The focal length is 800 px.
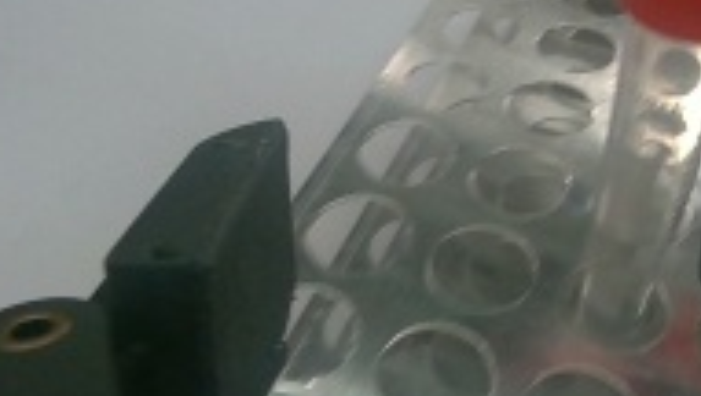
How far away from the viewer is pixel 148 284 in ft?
0.247

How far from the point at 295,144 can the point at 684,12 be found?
19.1 centimetres

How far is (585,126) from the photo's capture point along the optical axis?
0.165 m

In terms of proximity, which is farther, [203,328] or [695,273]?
[695,273]

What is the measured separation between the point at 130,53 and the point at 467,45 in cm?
17.3

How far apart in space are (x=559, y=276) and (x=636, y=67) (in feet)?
0.174

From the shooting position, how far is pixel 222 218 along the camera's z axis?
0.081 meters

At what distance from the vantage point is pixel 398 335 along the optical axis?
0.437 feet

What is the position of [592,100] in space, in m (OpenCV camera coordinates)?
(0.053, -0.021, 0.170)

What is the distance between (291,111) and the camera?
0.288 m

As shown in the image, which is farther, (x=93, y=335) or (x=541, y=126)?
(x=541, y=126)

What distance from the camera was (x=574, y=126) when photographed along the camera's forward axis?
0.542 ft

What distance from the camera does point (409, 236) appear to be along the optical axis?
0.148 meters

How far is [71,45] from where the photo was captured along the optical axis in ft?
1.065

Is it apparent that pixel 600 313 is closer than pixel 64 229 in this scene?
Yes

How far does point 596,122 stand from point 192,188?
10.4 centimetres

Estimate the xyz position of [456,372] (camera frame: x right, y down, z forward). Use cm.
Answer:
(1.7, 2.8, 12.7)

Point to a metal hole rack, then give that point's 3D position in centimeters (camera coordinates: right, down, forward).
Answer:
[401,148], at (1.1, -1.0, 16.3)
